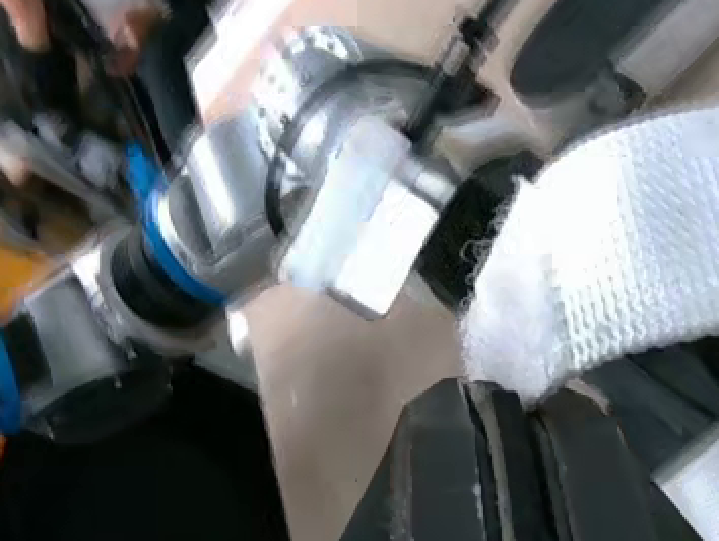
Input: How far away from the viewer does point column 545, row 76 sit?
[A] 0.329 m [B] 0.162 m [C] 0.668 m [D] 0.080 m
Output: A
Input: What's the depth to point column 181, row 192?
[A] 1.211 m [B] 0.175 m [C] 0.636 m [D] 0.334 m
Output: D
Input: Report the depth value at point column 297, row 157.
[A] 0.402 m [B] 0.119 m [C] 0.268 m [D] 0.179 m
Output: C
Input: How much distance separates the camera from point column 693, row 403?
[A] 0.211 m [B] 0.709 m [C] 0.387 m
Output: A
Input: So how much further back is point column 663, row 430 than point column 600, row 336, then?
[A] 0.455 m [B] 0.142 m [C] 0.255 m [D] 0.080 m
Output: B
